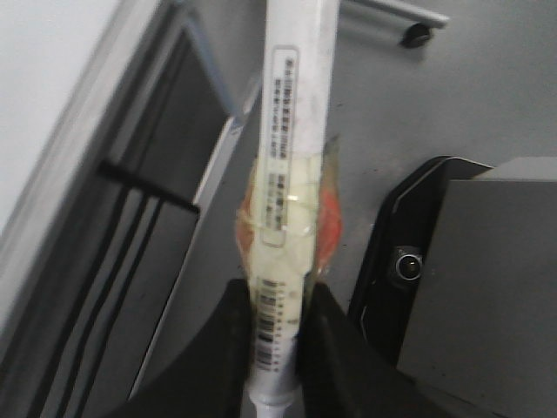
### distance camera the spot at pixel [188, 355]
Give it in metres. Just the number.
0.08

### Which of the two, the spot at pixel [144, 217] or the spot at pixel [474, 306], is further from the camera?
spot at pixel [474, 306]

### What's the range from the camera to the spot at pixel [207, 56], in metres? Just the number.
0.44

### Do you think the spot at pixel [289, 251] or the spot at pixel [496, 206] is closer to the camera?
spot at pixel [289, 251]

